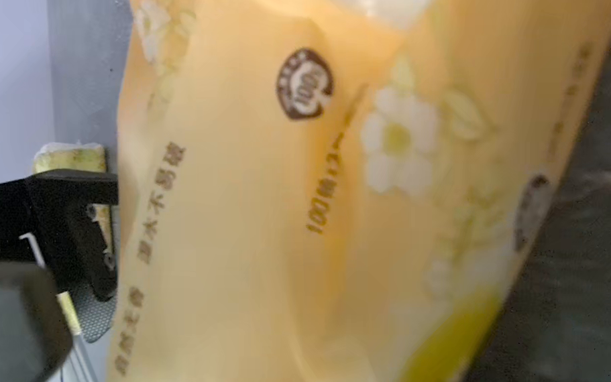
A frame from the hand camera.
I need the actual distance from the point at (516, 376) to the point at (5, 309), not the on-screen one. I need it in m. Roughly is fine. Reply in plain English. The point at (5, 309) lies at a distance from the point at (516, 376) of about 0.09 metres.
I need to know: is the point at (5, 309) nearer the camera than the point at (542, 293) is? yes
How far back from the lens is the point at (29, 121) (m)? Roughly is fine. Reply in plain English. The point at (29, 121) has a depth from the camera of 0.51 metres.
